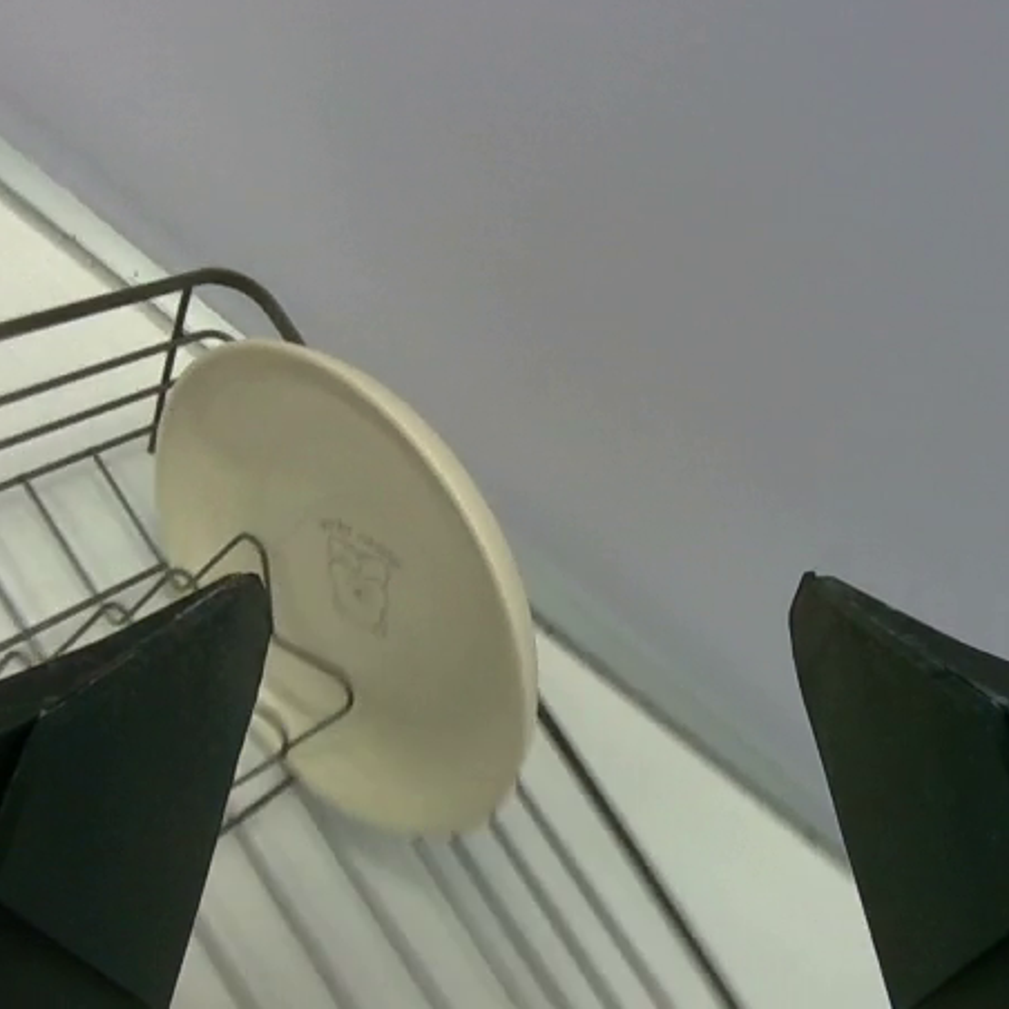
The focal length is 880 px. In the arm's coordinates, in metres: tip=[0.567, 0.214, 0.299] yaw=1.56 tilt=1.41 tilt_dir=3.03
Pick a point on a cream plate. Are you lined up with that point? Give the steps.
Cream plate: pixel (353, 585)
Spot straight below the gripper: (167, 815)
Error right in the picture ≈ 0.027 m
Error up in the picture ≈ 0.066 m
Picture right, in the arm's axes = (cos(yaw), sin(yaw)) = (cos(1.56), sin(1.56)) = (0.011, 1.000)
Picture up, in the arm's axes = (-sin(yaw), cos(yaw)) = (-1.000, 0.011)
Move = error right × picture right + error up × picture up = 0.027 × (0.011, 1.000) + 0.066 × (-1.000, 0.011) = (-0.066, 0.028) m
Goal = tip + move = (0.567, 0.214) + (-0.066, 0.028) = (0.501, 0.242) m
Length of the move = √((-0.066)² + 0.028²) = 0.072 m
Lined up (within 0.02 m)? 0.072 ≥ 0.02, so no
